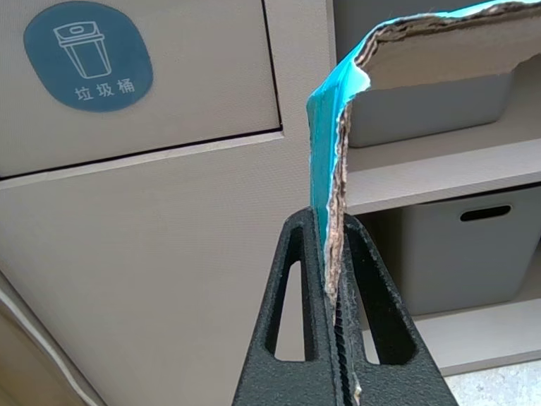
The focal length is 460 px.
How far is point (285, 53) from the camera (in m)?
0.399
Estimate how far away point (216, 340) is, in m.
0.643
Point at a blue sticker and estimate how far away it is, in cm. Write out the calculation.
Position in the image: (85, 49)
Edge pixels: (40, 80), (138, 32)
Span in pixels = √((138 - 40)² + (80 - 32)²) = 109 px
True span ≈ 9.7 cm
Distance = focal length · true span / span in pixels = 460 · 9.7 / 109 = 40.9 cm
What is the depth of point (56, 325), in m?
0.578
